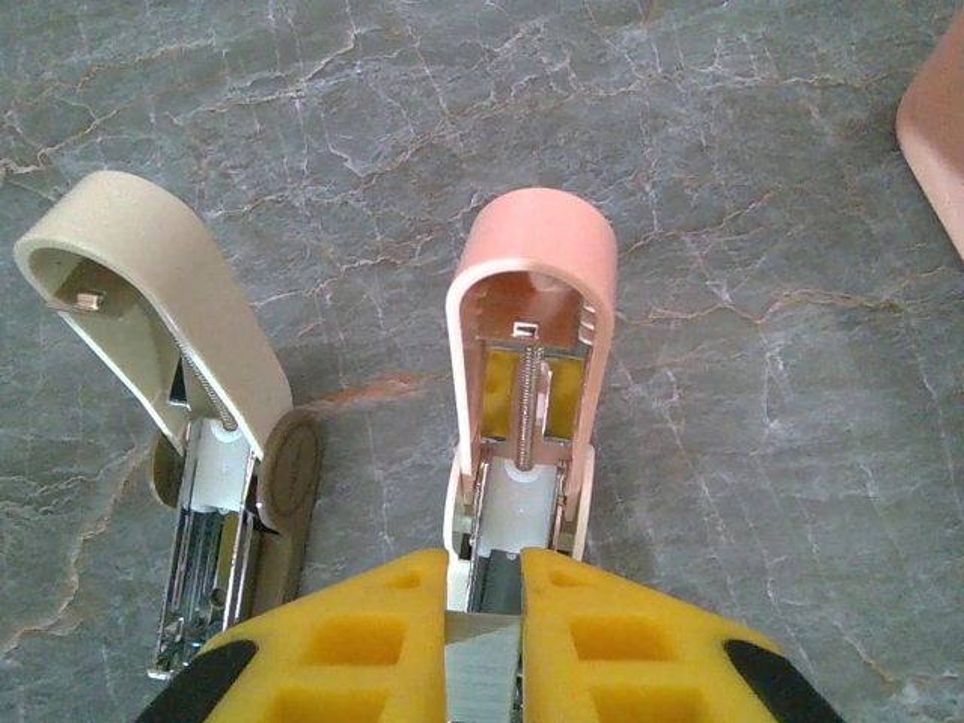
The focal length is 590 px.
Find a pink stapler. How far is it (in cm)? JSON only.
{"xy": [530, 302], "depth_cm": 8.1}
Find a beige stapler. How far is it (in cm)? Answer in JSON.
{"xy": [122, 259], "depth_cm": 7.9}
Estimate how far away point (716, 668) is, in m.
0.06
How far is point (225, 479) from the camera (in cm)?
12.3
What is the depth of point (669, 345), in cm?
13.6
